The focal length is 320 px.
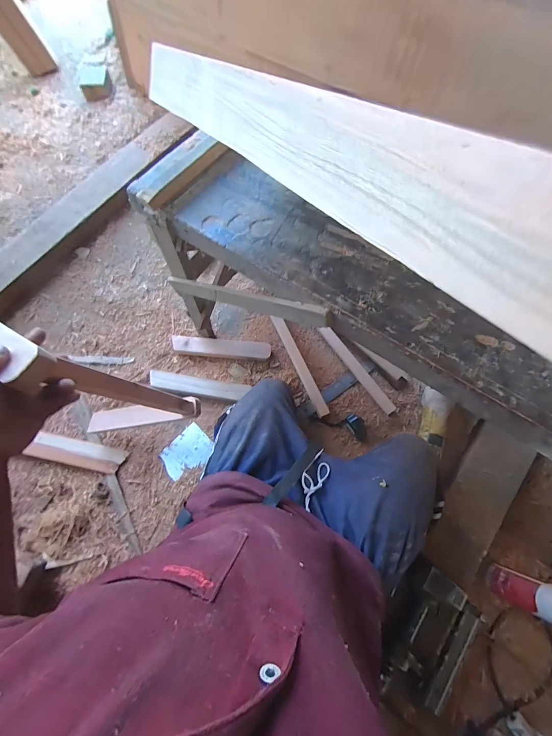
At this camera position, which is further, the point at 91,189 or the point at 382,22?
the point at 91,189

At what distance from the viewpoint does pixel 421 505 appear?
0.577 metres

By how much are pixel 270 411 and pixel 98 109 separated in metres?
1.577

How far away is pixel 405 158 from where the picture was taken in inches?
6.01

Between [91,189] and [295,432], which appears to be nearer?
[295,432]

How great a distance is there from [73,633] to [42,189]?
153.5 cm

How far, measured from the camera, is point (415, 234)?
0.499ft

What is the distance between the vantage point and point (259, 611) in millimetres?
243

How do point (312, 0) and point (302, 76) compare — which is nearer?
point (312, 0)

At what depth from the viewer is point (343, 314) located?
47.6 centimetres

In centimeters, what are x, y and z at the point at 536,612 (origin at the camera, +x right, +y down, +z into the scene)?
(51.4, 48.2, 62.1)

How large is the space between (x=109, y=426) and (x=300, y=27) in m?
1.208

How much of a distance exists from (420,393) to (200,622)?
858 millimetres

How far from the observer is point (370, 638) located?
440 millimetres

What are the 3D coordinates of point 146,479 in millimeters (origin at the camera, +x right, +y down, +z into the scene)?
(-350, 300, 852)

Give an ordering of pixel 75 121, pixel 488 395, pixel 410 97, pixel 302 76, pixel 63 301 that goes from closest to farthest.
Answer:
pixel 488 395 < pixel 410 97 < pixel 302 76 < pixel 63 301 < pixel 75 121

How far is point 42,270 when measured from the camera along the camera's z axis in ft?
3.435

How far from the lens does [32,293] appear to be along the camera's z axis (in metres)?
1.045

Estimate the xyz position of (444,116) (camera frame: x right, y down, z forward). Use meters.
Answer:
(0.453, -0.676, 0.846)

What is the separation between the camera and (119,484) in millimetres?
837

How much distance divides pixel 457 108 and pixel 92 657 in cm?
121.9

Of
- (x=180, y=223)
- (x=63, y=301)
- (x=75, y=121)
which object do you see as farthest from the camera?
(x=75, y=121)

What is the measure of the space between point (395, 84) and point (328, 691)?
119.2 cm
